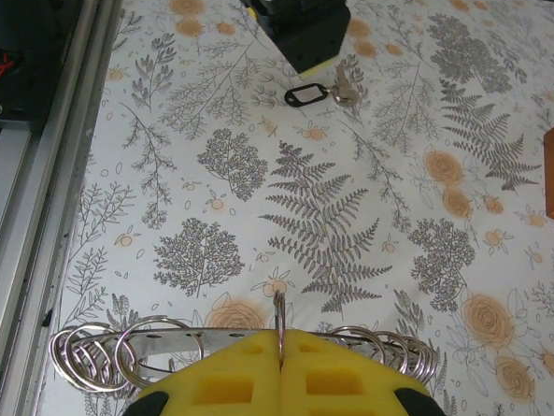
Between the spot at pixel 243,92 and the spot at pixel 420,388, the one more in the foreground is the spot at pixel 420,388.
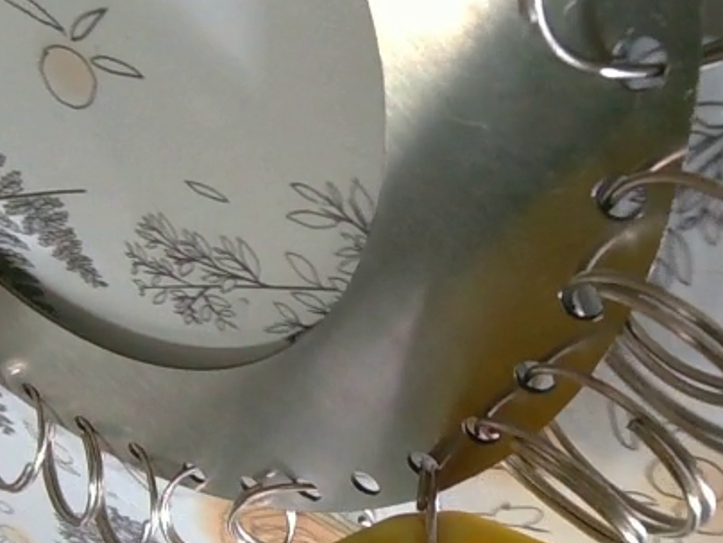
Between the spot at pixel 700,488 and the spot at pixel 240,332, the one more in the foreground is the spot at pixel 700,488.
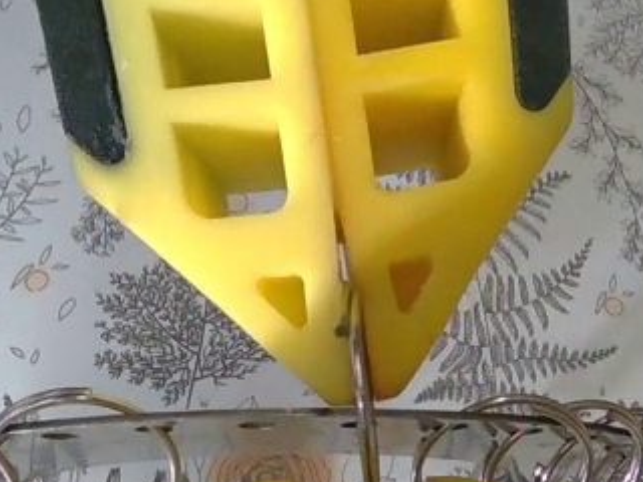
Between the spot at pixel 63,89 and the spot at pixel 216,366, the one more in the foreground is the spot at pixel 63,89.
